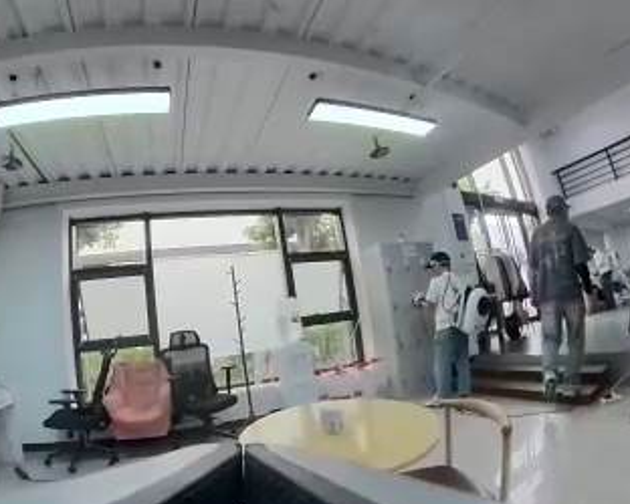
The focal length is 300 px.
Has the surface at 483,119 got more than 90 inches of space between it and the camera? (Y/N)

Y

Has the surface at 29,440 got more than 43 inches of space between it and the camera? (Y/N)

Y

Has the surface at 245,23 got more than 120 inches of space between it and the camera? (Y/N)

N

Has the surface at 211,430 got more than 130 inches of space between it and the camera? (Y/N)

N

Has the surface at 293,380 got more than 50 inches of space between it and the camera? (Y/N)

Y

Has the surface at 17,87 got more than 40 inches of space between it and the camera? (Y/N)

Y

